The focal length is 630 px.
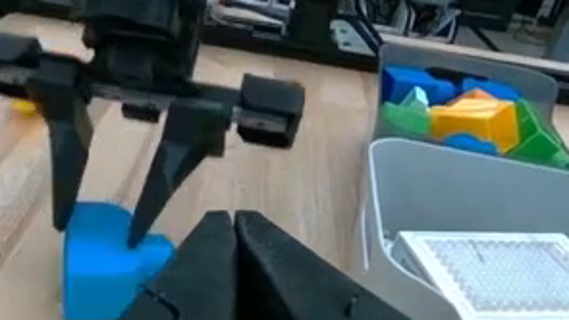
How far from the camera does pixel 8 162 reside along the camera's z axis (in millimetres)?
420

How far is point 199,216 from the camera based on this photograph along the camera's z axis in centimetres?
41.5

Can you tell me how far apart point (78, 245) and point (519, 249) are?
222 mm

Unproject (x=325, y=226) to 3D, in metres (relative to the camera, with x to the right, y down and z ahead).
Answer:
(0.025, 0.044, 0.437)

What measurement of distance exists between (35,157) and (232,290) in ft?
1.301

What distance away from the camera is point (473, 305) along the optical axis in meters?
0.287

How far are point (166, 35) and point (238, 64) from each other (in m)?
0.395

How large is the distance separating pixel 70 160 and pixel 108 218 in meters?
0.040

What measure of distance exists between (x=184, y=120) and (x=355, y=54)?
1.482 ft

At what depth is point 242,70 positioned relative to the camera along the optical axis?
67.5cm

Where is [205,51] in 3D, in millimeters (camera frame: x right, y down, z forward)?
(-92, -125, 712)

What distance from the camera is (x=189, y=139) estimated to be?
1.065ft

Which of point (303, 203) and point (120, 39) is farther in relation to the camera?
point (303, 203)

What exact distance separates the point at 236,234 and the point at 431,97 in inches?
16.86

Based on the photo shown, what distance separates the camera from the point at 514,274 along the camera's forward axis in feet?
1.032

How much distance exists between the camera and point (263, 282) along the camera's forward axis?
0.269 ft

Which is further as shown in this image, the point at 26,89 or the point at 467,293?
the point at 26,89

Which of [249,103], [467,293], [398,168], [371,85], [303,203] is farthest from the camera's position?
[371,85]

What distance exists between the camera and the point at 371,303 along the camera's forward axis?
0.074 meters

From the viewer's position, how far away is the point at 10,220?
364mm

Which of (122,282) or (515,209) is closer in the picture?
(122,282)

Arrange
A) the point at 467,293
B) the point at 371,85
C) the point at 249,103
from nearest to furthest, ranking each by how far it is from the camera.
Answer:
the point at 467,293 < the point at 249,103 < the point at 371,85

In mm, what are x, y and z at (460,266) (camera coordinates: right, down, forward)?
(79, 49, 312)
